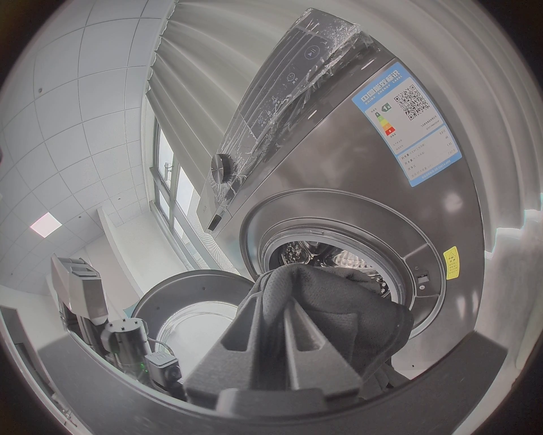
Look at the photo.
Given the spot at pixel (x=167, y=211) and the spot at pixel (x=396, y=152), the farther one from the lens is the spot at pixel (x=167, y=211).
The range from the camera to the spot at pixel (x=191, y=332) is 274 mm.
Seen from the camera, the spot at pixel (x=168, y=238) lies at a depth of 3235 mm.
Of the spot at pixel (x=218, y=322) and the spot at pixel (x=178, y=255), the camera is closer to the spot at pixel (x=218, y=322).
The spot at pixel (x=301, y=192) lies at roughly 201 mm from the camera.
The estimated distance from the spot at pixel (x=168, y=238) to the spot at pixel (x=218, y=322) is 3857 mm.
